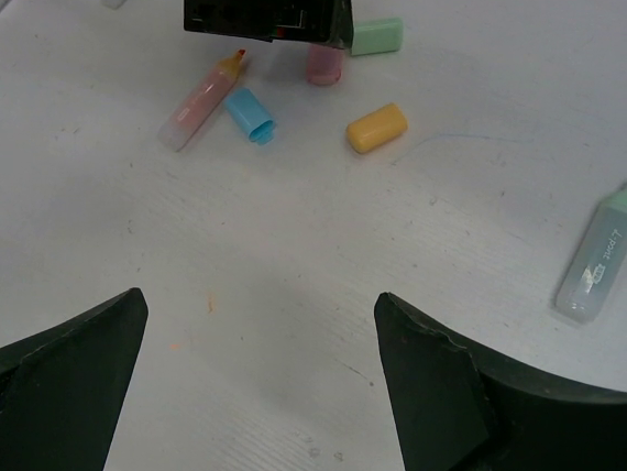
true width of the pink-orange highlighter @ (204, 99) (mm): 22
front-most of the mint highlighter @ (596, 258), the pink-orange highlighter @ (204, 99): mint highlighter
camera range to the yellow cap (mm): 306
